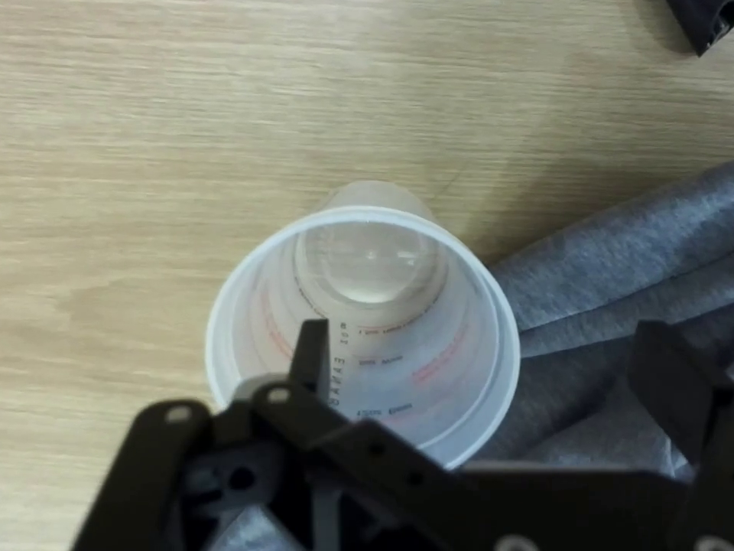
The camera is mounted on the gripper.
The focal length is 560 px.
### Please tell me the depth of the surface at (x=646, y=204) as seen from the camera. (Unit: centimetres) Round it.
22

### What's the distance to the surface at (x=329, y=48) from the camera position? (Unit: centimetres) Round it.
24

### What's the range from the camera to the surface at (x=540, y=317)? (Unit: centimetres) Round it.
25

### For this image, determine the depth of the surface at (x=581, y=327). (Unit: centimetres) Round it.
25

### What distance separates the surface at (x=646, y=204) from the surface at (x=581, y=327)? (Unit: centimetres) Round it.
6

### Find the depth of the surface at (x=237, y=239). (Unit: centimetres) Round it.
27

